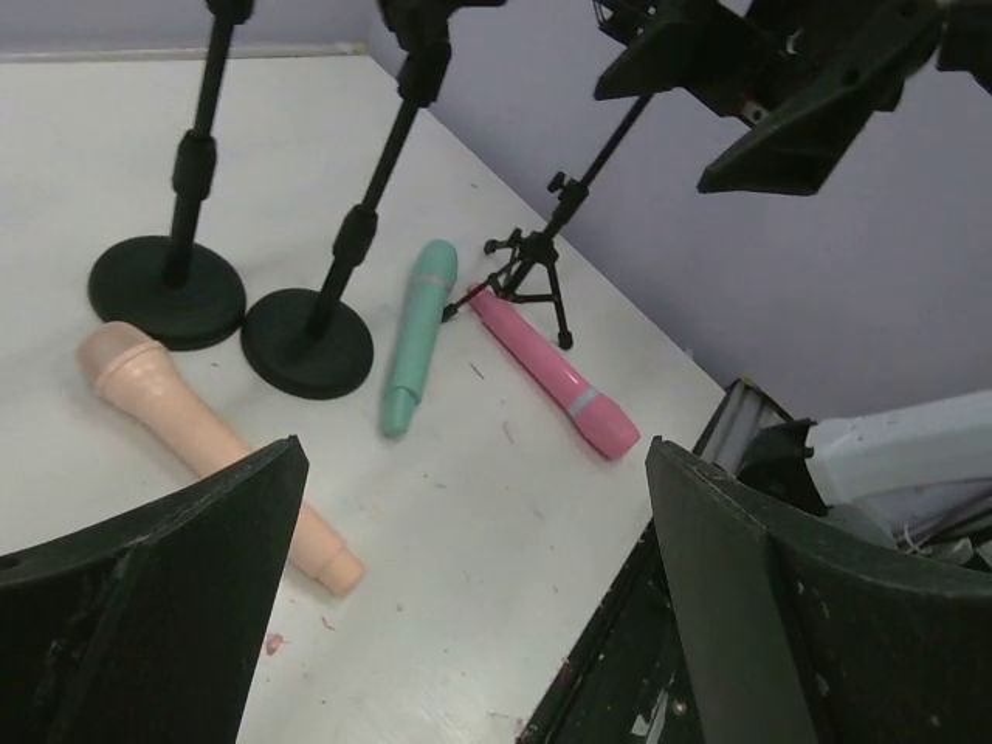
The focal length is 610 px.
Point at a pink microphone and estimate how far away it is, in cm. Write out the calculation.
Position in the image: (600, 419)
Edges: (477, 296), (629, 448)
Apparent size = sqrt((629 - 477)**2 + (448 - 296)**2) = 215 px
Physical size ~ 22.0 cm
Depth = focal length * physical size / apparent size = 610 * 22.0 / 215 = 62.4 cm
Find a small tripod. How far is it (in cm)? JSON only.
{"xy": [532, 251], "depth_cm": 61.6}
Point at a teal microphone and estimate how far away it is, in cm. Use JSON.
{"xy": [436, 270], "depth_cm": 59.8}
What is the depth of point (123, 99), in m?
0.582
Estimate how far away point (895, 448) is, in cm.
46.0
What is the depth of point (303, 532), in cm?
38.8
